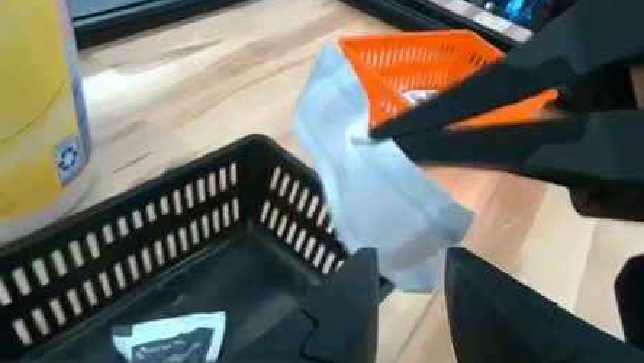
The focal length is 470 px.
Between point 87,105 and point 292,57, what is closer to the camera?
point 87,105

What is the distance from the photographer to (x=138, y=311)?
0.766 feet

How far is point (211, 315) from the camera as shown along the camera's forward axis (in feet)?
0.762

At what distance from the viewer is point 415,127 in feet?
0.401

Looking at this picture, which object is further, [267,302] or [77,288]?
[267,302]

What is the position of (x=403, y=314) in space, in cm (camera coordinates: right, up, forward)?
(4.6, -7.4, 25.9)

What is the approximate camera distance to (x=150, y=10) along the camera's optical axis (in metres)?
0.436

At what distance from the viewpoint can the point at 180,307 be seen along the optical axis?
0.239 meters

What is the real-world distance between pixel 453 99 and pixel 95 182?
24.3 centimetres

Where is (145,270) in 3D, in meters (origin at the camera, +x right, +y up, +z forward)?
(-0.086, -0.044, 0.241)

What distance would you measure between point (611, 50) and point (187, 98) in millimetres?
320

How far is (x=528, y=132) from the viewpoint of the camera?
0.114 metres

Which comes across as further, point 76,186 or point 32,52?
point 76,186

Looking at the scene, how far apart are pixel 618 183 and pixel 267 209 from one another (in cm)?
19.6

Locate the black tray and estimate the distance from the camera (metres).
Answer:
(122, 238), 0.222 metres

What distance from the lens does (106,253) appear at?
21.8 centimetres

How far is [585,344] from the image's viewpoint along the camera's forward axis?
59mm

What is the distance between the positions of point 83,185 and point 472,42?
345 mm
